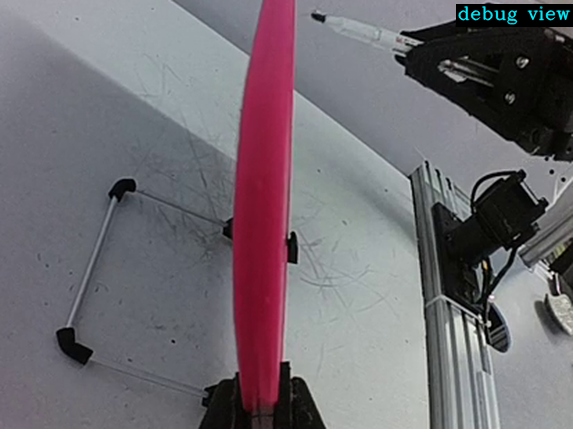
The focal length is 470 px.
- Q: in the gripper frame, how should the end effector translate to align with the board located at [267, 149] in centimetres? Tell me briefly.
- Correction is 0.0 cm left and 6.1 cm up.
